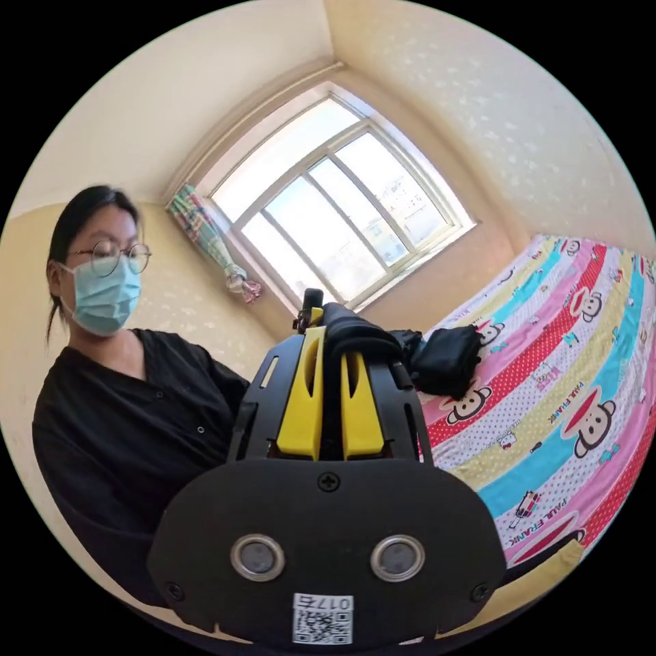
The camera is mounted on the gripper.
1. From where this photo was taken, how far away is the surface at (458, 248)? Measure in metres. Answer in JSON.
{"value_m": 1.36}
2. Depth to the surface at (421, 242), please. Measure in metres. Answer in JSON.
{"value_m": 1.58}
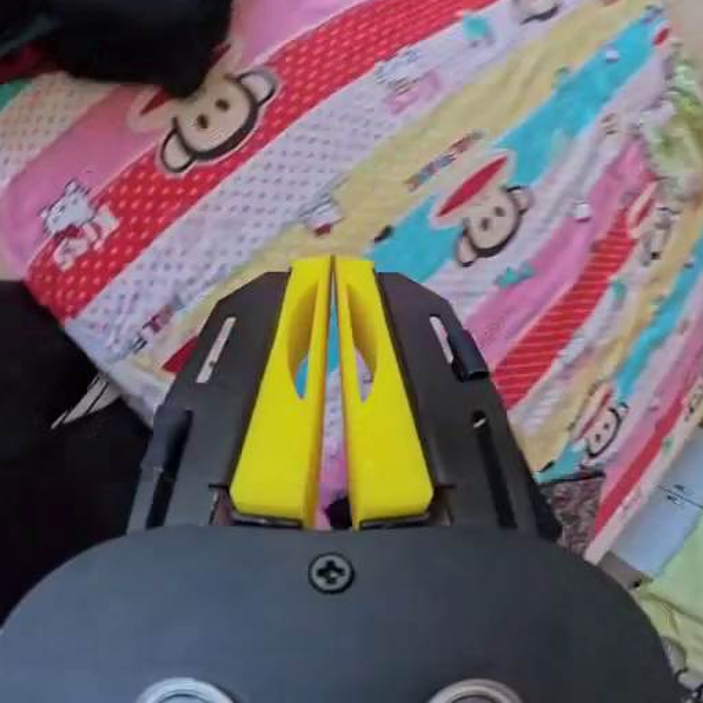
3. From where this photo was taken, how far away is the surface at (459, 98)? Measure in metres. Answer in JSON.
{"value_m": 0.56}
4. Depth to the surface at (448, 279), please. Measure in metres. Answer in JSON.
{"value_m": 0.64}
